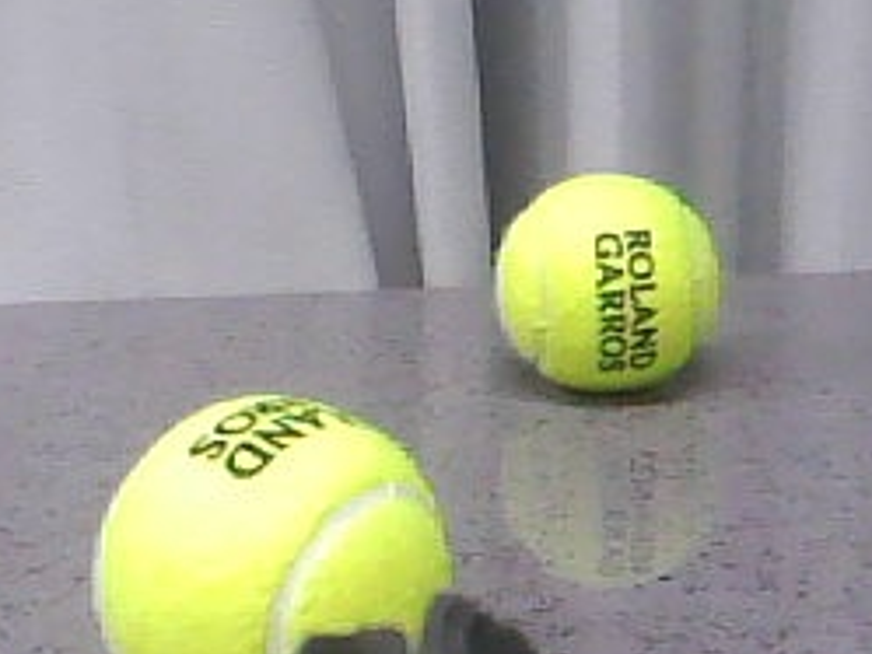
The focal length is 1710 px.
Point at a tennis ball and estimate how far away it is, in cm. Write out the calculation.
Pixel: (271, 526)
Opposite edges: (106, 645), (411, 459)
Apparent size = sqrt((411 - 106)**2 + (645 - 459)**2) = 357 px
Actual size ~ 6.7 cm
Depth = focal length * actual size / apparent size = 1710 * 6.7 / 357 = 32.1 cm
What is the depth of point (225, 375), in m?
0.577
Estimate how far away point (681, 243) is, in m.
0.508
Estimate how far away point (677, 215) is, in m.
0.516
